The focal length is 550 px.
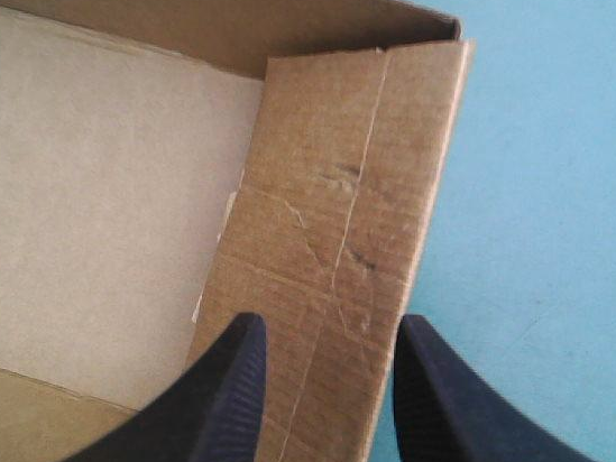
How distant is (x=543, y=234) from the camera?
0.271 meters

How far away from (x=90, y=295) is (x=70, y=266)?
1.8cm

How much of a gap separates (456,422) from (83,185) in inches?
10.02

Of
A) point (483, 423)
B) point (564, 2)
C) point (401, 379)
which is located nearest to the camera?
point (483, 423)

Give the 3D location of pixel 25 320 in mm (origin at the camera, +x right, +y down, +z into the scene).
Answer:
(-142, 45, 288)

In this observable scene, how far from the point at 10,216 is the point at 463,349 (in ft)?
0.782

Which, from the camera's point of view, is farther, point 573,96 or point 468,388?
point 573,96

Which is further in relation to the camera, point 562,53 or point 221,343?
point 562,53

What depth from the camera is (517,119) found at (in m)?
0.272

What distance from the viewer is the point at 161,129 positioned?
11.26 inches

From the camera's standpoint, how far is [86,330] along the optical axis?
0.285m

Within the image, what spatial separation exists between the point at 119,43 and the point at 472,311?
226mm

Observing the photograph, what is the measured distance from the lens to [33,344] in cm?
28.7

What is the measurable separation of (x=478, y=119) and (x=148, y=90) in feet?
0.554

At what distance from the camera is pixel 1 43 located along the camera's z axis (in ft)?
0.968

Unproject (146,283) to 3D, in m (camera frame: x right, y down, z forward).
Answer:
(-0.081, 0.026, 0.284)

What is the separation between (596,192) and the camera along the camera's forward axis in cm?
26.9

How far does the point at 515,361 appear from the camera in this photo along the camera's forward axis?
10.67 inches

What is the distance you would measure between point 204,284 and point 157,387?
0.055m

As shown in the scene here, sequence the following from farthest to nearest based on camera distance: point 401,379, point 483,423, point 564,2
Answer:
point 564,2
point 401,379
point 483,423

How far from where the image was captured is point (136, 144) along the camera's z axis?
287mm

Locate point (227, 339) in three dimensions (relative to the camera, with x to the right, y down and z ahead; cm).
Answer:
(-1.5, 2.0, 10.5)

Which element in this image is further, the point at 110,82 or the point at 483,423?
the point at 110,82
